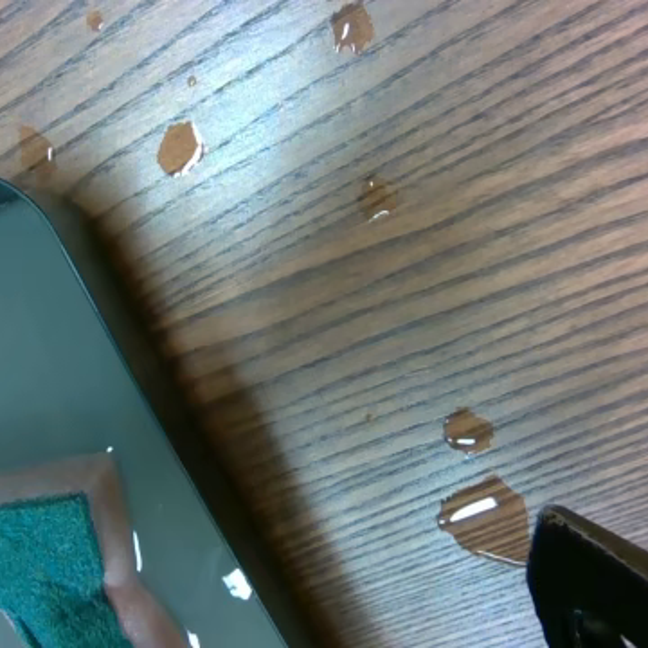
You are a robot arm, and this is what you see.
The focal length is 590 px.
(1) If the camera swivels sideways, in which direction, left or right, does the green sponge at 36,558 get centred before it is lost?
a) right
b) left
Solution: b) left
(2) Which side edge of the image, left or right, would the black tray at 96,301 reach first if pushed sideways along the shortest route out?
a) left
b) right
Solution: a) left
